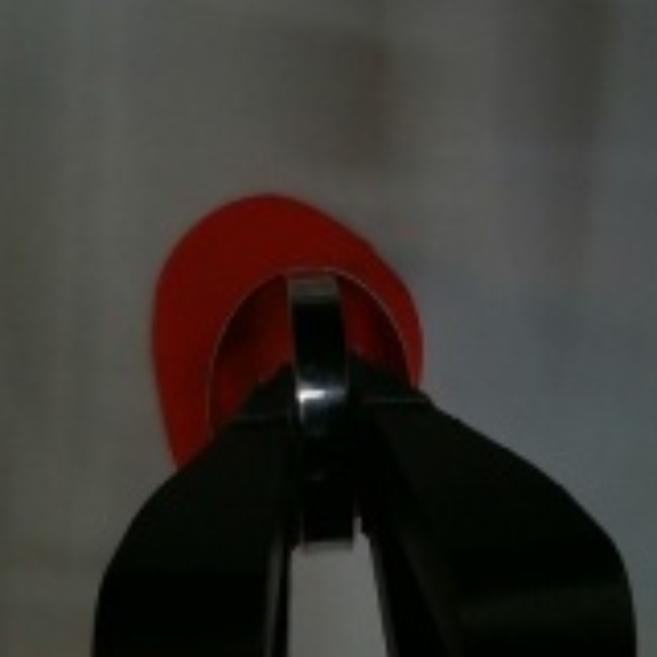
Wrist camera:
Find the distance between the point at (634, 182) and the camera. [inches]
9.0

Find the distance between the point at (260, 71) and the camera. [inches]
8.3

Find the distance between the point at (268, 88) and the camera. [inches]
8.4

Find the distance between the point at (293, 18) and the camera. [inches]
8.3

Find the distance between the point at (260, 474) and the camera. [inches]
3.7

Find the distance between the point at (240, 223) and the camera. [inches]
8.3

